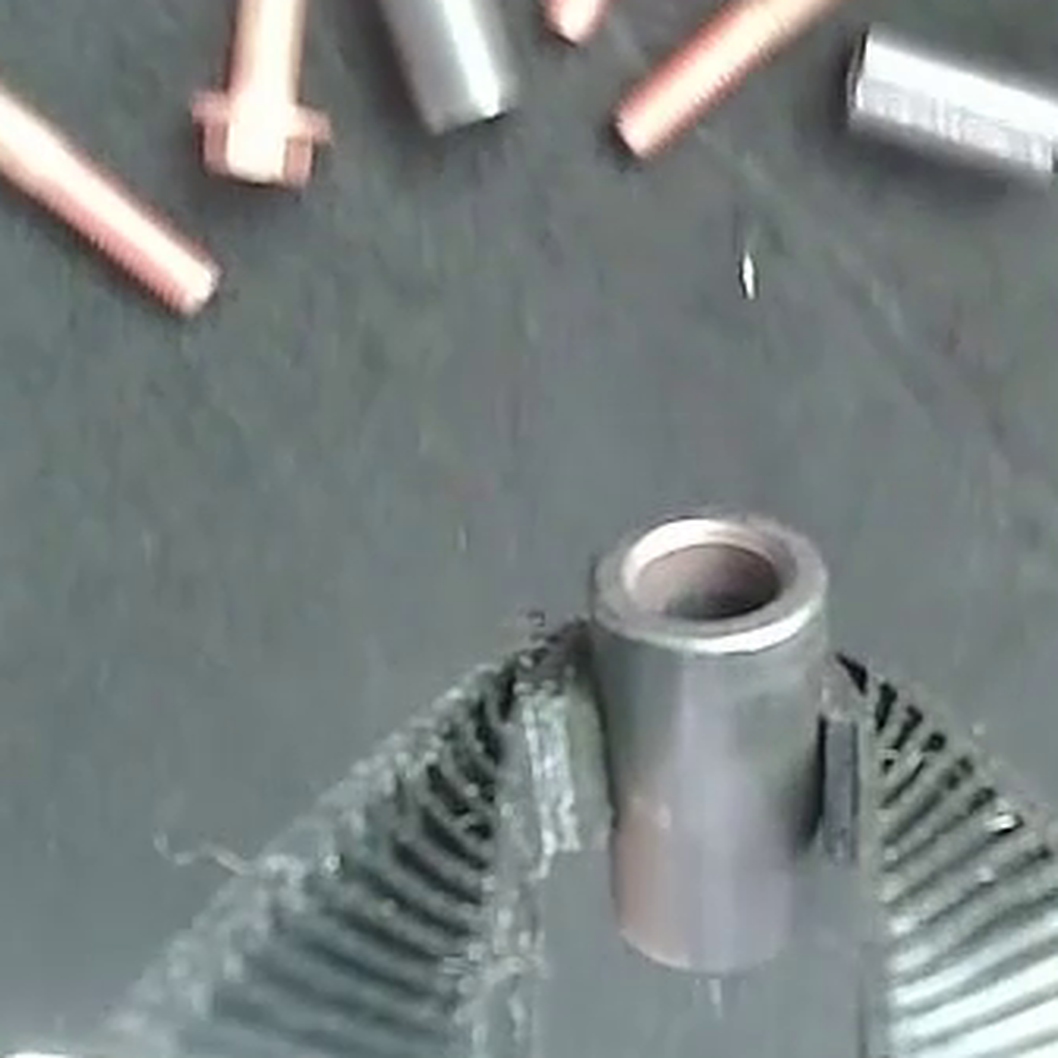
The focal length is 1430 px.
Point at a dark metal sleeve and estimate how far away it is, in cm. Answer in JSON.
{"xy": [710, 728], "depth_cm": 11.4}
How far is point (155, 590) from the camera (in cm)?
25.1
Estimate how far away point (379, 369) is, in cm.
24.8
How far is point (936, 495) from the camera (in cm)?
26.5
